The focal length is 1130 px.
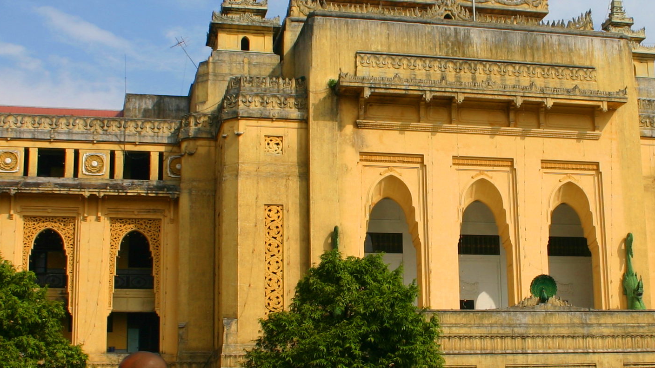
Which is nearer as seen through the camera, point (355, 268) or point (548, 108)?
point (355, 268)

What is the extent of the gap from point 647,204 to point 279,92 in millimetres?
14087

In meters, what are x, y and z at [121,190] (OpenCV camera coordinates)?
(-7.14, 0.21, 40.24)

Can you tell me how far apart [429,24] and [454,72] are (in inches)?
82.6

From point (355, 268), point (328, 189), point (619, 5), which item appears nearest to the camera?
point (355, 268)

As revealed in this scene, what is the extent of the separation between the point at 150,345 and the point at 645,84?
2368cm

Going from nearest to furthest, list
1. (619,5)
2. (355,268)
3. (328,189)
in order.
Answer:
(355,268) → (328,189) → (619,5)

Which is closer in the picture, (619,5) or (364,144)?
(364,144)

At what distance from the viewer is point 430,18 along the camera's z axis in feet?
135

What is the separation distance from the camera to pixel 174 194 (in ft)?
134

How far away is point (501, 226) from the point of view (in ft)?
127

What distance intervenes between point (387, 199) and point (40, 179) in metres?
12.1

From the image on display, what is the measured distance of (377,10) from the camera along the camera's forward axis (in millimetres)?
48832

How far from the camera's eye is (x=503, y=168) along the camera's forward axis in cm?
3858

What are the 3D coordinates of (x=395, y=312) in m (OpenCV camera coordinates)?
(1.77, 3.35, 29.44)

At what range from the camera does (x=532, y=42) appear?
39376mm

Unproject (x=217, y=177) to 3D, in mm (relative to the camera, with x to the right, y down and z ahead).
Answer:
(-3880, -248, 40602)

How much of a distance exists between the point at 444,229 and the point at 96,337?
1247cm

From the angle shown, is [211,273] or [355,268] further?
[211,273]

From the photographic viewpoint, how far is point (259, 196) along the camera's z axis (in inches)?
1466

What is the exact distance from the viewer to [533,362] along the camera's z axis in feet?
109

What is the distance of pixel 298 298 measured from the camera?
31.1m

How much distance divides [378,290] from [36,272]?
645 inches
